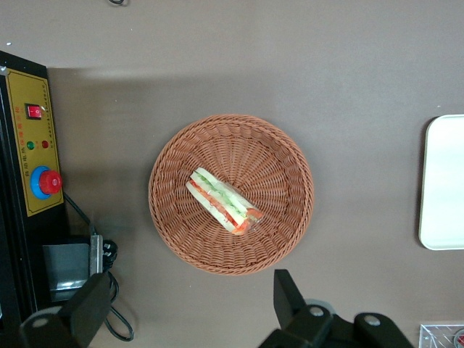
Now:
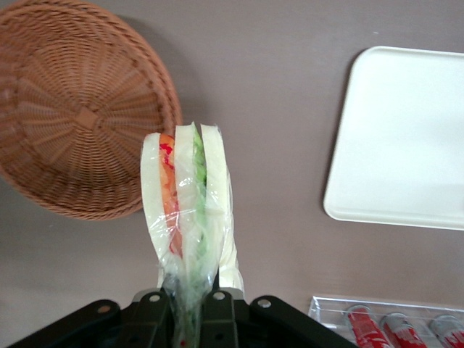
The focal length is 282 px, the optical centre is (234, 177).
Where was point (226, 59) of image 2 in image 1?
[332, 137]
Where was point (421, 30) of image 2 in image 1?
out of view
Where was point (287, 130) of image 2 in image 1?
[381, 183]
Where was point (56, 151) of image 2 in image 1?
[204, 221]
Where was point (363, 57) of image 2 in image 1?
[434, 124]
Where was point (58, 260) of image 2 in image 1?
[194, 317]
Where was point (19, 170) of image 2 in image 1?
[181, 240]
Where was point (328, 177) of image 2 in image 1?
[420, 216]
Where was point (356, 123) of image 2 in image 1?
[435, 171]
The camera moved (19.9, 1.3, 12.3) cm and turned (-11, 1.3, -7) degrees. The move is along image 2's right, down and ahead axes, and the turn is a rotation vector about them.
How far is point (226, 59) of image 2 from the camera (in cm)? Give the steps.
Same point in image 1: (332, 137)
Lens distortion: small
With the camera's turn undone = (332, 137) rotated by (11, -1.3, 7) degrees = (337, 93)
Shift in x = 337 - 226 = 111 px
Pixels from centre = 337 - 234 = 103 px
Depth = (focal length · move right - pixels from centre · move ahead) / shift = (282 · 19.9 - 103 · 12.3) / 111 = (5611.8 - 1266.9) / 111 = 4344.9 / 111 = 39.1 cm
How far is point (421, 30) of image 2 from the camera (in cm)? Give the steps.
Same point in image 1: out of view, so can't triangulate
Estimated depth ≈ 37.6 cm
